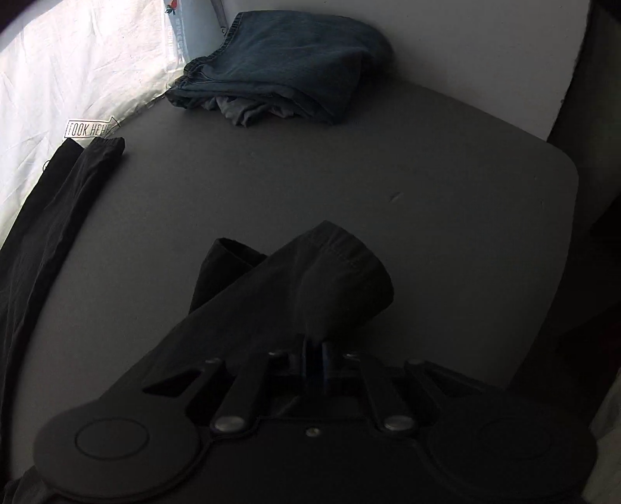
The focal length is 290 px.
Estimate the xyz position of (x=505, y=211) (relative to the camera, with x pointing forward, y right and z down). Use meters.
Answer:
(0.257, 0.200, -0.060)

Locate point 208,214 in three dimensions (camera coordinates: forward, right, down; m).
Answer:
(0.294, -0.117, -0.058)

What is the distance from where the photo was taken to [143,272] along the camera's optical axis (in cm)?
26.7

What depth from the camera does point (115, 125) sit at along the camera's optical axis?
0.46 metres

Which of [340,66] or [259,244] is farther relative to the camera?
[340,66]

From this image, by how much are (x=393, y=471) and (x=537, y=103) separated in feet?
1.50

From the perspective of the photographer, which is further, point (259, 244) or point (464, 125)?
point (464, 125)

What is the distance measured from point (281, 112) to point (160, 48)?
391 millimetres

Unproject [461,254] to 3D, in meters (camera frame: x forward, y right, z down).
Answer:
(0.240, 0.131, -0.013)

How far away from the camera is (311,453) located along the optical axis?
48 millimetres

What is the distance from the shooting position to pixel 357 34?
327mm

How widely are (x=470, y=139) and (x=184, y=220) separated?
36.7 centimetres

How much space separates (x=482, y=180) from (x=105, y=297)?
17.42 inches

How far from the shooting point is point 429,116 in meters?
0.34

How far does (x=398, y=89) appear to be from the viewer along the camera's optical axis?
0.39 m

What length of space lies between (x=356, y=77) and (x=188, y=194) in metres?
0.27

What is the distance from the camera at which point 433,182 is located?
283 mm

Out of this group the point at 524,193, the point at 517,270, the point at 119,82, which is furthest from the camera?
the point at 119,82

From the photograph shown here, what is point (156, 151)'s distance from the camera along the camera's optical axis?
0.38 m

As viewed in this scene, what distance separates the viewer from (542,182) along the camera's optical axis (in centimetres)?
27.2

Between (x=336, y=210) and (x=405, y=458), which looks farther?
(x=336, y=210)

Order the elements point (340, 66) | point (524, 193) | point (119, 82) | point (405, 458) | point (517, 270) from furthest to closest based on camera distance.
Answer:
point (119, 82), point (340, 66), point (524, 193), point (517, 270), point (405, 458)

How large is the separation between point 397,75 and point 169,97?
0.40 meters
